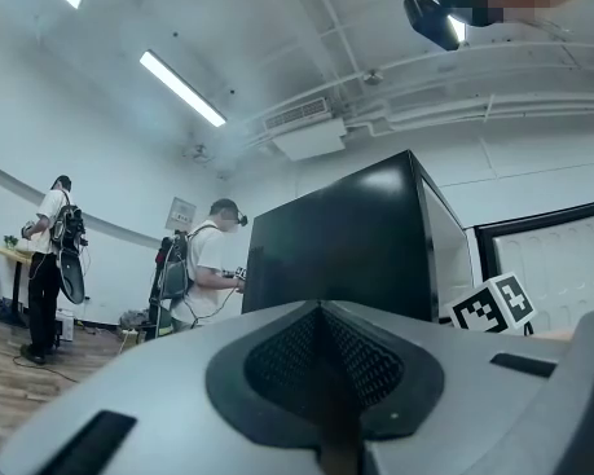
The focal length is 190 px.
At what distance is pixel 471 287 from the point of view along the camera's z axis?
1.185ft

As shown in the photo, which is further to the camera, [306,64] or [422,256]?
[306,64]

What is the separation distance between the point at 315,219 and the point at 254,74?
280.2 cm

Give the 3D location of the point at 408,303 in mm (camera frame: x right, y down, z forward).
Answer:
(92, 59, 148)

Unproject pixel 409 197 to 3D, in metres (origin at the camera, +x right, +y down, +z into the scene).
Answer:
(0.103, -0.035, 0.158)

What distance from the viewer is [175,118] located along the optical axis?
2.606 m

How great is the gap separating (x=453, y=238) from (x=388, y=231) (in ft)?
1.160

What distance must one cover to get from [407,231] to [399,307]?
0.223 feet

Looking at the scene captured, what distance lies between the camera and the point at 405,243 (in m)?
0.156

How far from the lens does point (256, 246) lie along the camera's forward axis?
384 mm

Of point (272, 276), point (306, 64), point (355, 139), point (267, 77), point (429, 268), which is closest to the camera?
point (429, 268)

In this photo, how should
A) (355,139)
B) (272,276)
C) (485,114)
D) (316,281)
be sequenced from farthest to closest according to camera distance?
1. (355,139)
2. (485,114)
3. (272,276)
4. (316,281)

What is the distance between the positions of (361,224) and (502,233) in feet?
1.434

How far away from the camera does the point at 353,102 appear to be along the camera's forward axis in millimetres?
2063

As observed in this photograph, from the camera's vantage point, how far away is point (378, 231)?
0.181 m

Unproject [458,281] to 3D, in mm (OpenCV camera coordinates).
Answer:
(391, 125, 387)

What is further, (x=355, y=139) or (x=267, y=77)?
(x=355, y=139)

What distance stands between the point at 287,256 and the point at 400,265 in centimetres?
17.1

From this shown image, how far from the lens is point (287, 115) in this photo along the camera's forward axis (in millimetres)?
2130

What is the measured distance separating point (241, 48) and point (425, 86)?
231.0 centimetres

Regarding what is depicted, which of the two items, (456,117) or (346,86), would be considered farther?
(346,86)

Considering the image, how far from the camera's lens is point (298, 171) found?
3115mm

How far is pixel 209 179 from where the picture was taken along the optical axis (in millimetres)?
3848
